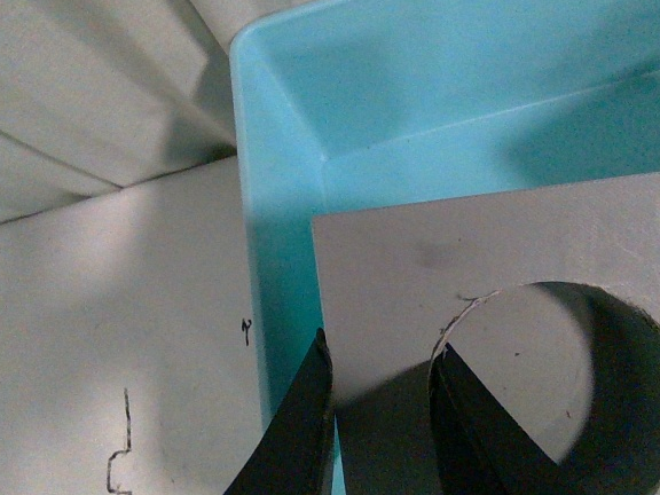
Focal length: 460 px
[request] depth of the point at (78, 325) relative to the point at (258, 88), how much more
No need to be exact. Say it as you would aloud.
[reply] ten centimetres
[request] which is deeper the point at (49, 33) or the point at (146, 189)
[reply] the point at (146, 189)
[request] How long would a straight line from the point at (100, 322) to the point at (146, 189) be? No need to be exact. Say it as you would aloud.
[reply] nine centimetres
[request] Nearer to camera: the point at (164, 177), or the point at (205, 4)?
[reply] the point at (205, 4)
